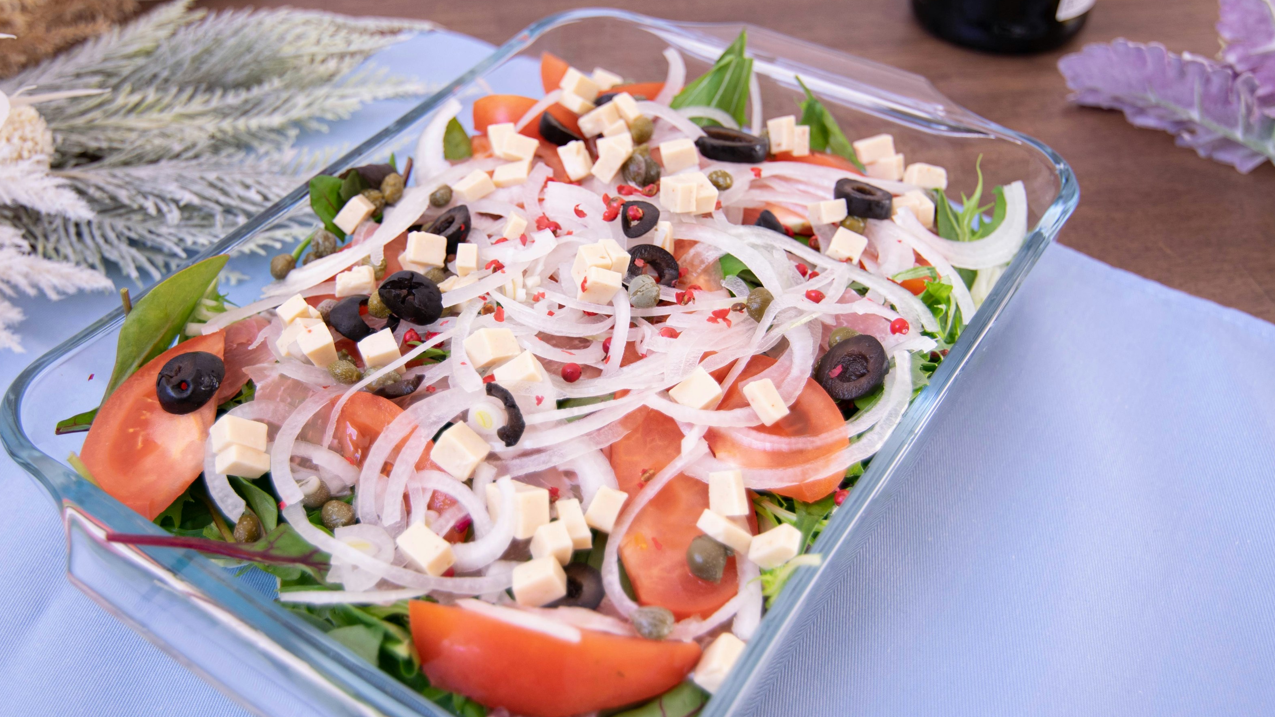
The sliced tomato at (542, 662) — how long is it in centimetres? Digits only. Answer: 6.5
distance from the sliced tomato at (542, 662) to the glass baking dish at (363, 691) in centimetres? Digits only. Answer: 4.2
